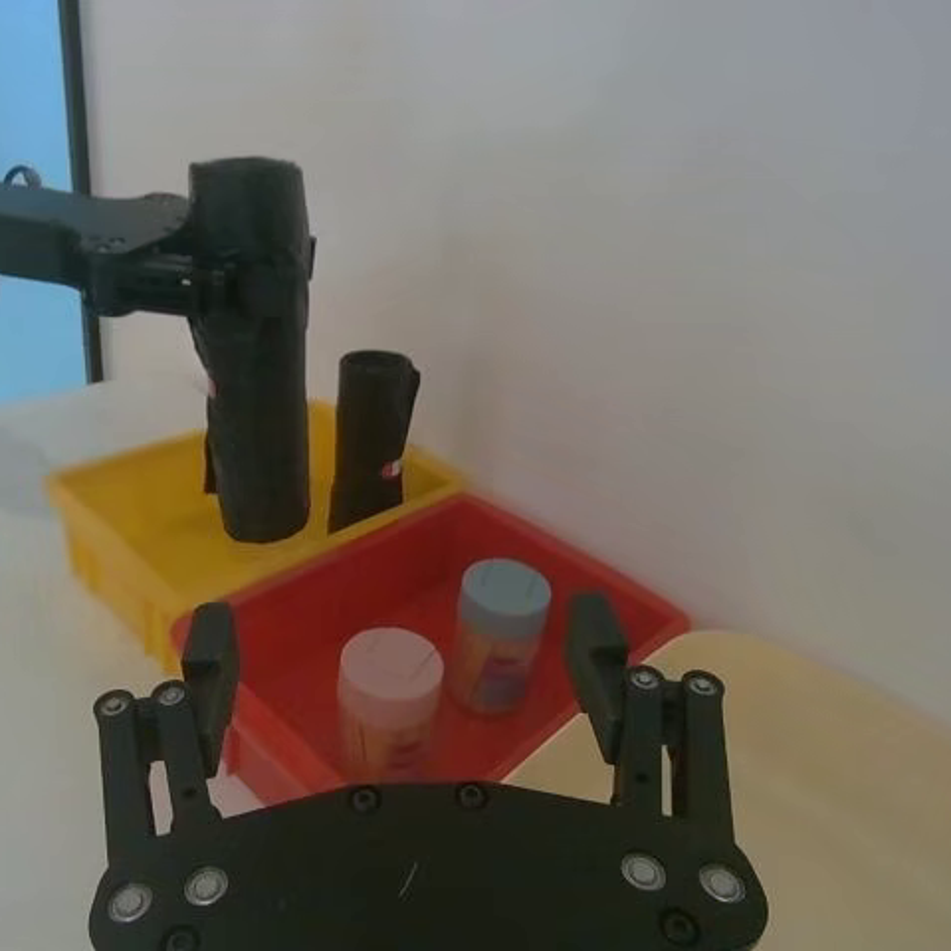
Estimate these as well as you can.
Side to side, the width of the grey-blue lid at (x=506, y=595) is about 48 mm.
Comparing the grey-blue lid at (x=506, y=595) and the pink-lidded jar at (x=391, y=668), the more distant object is the grey-blue lid.
